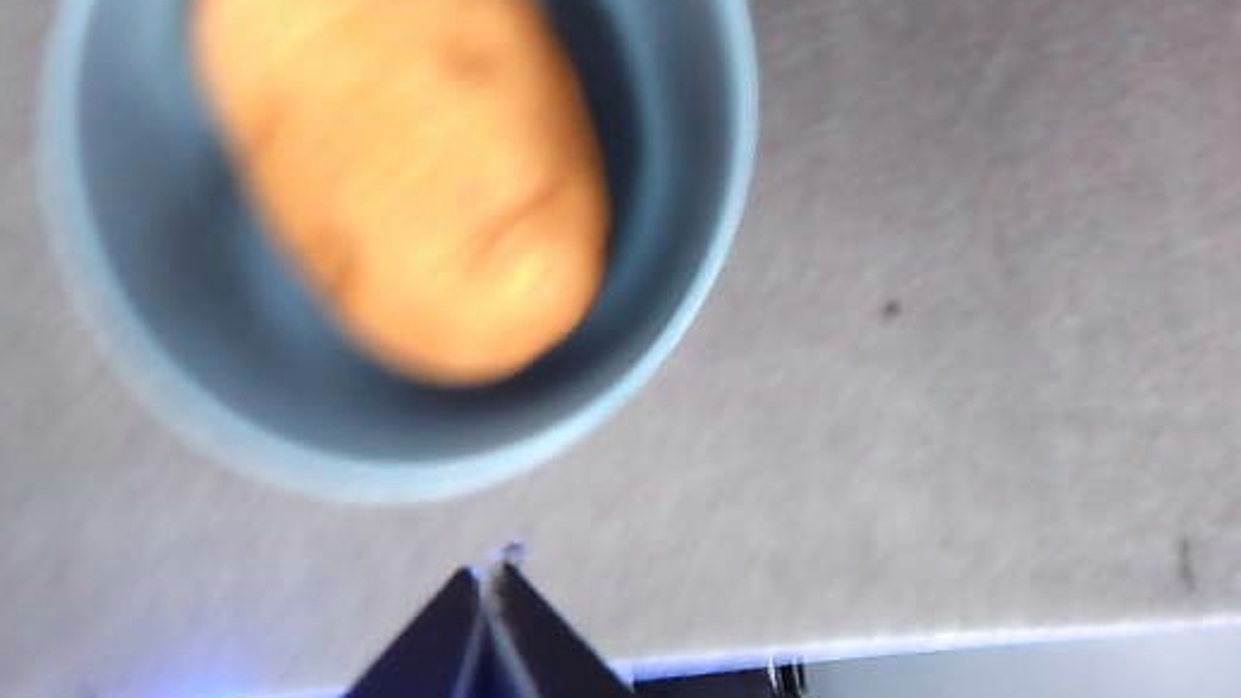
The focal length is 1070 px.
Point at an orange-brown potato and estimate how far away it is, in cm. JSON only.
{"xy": [402, 118], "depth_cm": 17.3}
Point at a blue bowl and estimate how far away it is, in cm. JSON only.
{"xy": [142, 331], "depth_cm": 19.4}
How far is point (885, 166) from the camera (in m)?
0.223
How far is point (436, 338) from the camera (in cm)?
18.6
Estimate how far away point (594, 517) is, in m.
0.242
